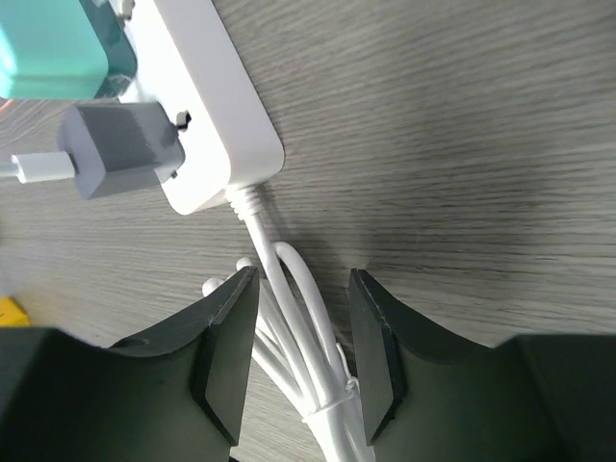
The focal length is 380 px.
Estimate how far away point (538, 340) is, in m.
0.034
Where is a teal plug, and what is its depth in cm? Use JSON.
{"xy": [64, 48], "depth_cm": 13.2}
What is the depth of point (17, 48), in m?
0.122
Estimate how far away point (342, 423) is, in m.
0.150
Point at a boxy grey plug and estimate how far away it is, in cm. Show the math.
Location: (122, 146)
Edge pixels: (70, 154), (177, 133)
Span in the image = √((177 - 70)² + (154 - 133)²) = 109 px
Physical span ≈ 3.9 cm
Distance = focal length × physical span / span in the image = 380 × 3.9 / 109 = 13.6 cm
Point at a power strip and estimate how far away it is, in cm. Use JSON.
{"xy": [191, 71], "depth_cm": 13.9}
